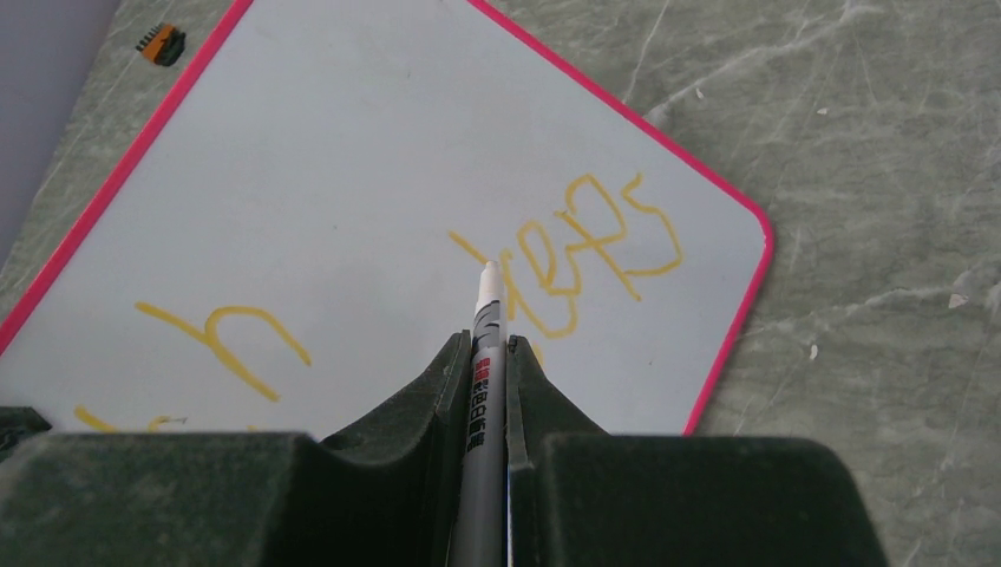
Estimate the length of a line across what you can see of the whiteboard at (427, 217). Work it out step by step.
True size ~ 33.7 cm
Endpoints: (82, 217), (764, 217)
Size in pixels = 764 - 82 = 682 px
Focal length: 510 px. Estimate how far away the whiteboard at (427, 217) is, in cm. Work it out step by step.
Depth = focal length * true size / size in pixels = 510 * 33.7 / 682 = 25.2 cm
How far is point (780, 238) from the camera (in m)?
0.309
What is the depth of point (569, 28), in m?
0.409
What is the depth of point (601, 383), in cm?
27.1
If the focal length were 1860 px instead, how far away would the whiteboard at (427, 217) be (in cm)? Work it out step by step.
Depth = focal length * true size / size in pixels = 1860 * 33.7 / 682 = 91.9 cm
